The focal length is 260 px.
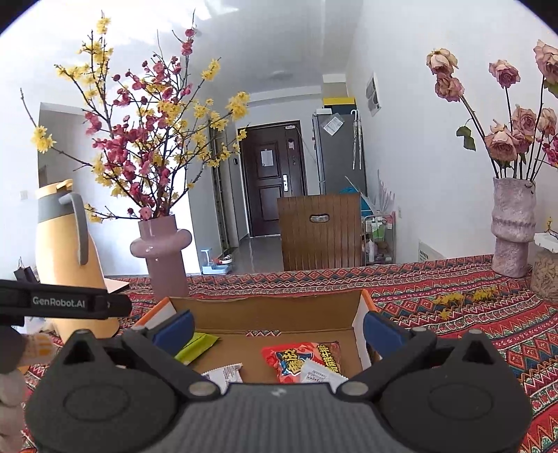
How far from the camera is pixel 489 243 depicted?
2.383ft

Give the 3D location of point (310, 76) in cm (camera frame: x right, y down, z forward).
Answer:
(47.0, -266.1, 327.7)

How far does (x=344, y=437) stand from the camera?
40mm

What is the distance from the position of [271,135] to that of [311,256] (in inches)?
152.81

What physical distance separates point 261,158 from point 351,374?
471.6 centimetres

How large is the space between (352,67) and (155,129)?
9.721ft

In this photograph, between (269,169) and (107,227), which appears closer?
(107,227)

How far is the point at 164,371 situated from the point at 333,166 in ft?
10.167

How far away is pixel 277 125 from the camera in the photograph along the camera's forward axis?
14.304 ft

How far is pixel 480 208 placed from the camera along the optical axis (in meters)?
0.764

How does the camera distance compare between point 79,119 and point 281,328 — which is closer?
point 281,328

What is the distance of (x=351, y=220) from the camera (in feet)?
3.780

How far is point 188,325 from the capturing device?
0.381 feet

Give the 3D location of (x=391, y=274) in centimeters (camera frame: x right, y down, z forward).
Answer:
(27.2, 5.7, 58.9)

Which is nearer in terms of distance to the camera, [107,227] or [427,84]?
[427,84]

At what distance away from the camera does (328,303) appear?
14.95 inches

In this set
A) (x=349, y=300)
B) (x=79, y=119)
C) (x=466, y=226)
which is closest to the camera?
(x=349, y=300)

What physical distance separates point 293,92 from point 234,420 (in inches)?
183.10

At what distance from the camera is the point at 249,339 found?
39.5 centimetres

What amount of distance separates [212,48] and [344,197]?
267.3 cm

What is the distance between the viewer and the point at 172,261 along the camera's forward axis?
54.0 cm

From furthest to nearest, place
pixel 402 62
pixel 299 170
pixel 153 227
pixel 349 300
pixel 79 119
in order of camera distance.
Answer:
pixel 299 170
pixel 79 119
pixel 402 62
pixel 153 227
pixel 349 300

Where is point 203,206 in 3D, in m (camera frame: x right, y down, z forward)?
(-0.945, -0.562, 3.115)
